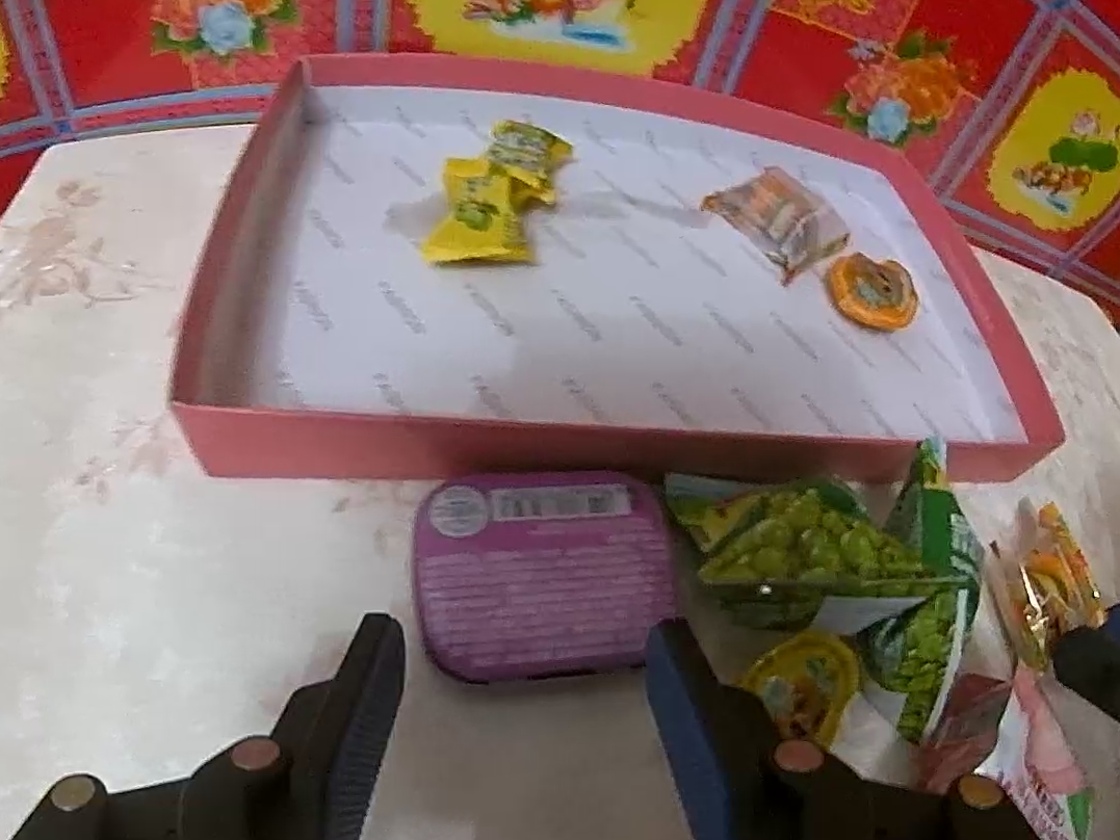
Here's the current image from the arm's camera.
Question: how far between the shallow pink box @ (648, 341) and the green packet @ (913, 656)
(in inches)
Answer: 4.7 inches

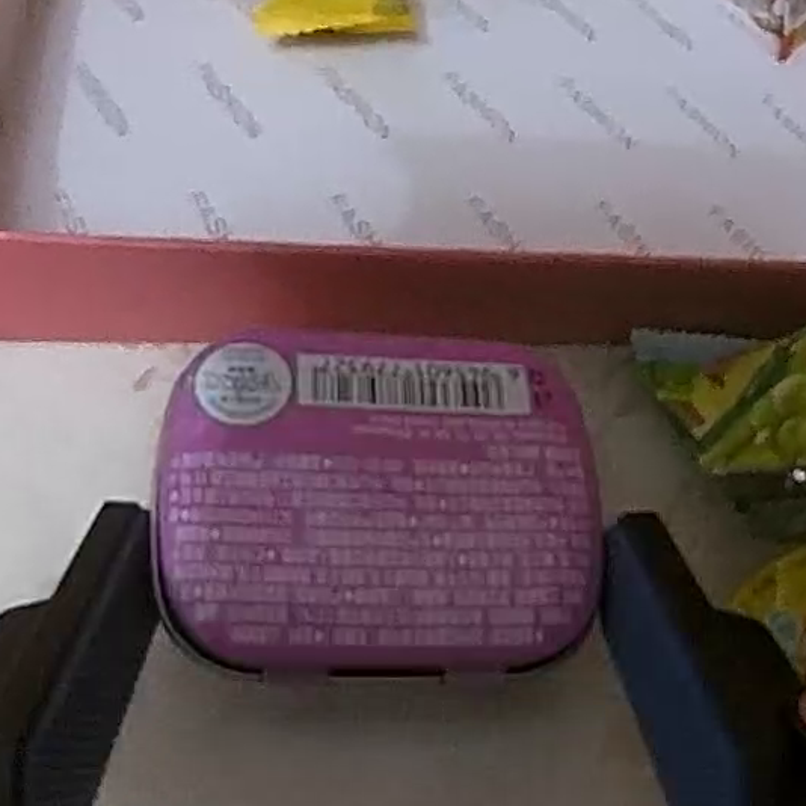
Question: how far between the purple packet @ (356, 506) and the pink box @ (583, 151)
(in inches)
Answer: 4.3 inches

